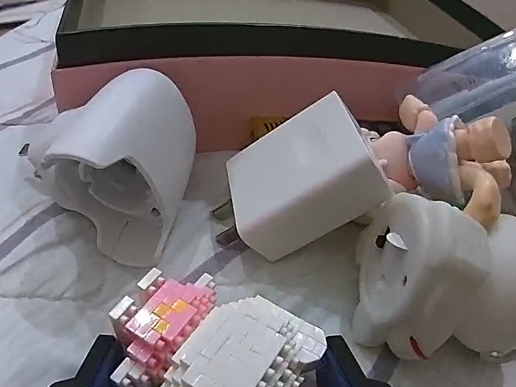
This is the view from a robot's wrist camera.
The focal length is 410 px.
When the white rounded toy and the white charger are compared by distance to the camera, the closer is the white rounded toy.
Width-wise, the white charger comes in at 5 centimeters.
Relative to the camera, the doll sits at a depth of 12 centimeters.
